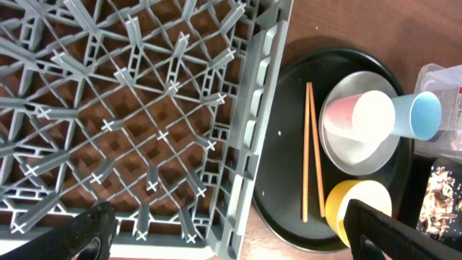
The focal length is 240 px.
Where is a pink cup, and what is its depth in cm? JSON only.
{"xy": [357, 116], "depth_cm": 35.7}
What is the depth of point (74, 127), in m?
0.287
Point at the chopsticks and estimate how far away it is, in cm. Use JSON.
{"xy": [306, 152], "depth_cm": 40.0}
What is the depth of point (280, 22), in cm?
27.7
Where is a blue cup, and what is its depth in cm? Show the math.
Location: (422, 116)
Edge pixels: (416, 93), (416, 139)
Apparent span = 139 - 93 = 46 px
True span: about 7.3 cm
Depth = focal length * true span / apparent span = 240 * 7.3 / 46 = 38.1 cm
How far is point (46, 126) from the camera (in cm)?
27.6
